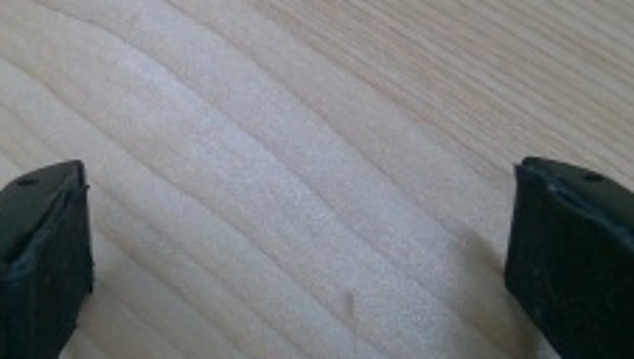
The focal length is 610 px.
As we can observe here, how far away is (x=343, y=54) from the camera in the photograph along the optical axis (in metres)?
0.129

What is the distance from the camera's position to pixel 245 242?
10.7 cm

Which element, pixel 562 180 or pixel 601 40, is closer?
pixel 562 180

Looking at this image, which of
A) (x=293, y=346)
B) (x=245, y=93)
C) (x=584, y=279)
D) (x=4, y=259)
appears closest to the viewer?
(x=4, y=259)

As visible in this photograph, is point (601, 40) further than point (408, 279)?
Yes

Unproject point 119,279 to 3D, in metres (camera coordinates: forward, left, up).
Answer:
(0.102, 0.034, -0.017)

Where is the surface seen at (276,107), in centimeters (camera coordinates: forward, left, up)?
(12.1, 0.8, 1.4)

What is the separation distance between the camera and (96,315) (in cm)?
9.8

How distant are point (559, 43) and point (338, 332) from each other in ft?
0.263

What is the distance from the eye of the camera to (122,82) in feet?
0.394

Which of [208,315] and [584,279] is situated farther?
[208,315]

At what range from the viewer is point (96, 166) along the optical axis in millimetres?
111

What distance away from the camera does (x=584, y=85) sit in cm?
13.2

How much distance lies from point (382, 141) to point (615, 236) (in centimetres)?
5.3

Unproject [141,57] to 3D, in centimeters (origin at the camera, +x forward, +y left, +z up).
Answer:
(12.4, 3.7, 2.6)

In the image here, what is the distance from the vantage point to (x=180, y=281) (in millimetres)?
103

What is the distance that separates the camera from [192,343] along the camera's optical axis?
98 mm

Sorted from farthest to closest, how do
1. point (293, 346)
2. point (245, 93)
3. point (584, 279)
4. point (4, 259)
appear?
point (245, 93), point (293, 346), point (584, 279), point (4, 259)

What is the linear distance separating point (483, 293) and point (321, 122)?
0.043 meters

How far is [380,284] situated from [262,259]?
20 mm

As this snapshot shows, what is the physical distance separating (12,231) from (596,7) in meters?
0.132

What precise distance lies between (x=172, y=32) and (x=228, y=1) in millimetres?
15

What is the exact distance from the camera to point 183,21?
0.129 m
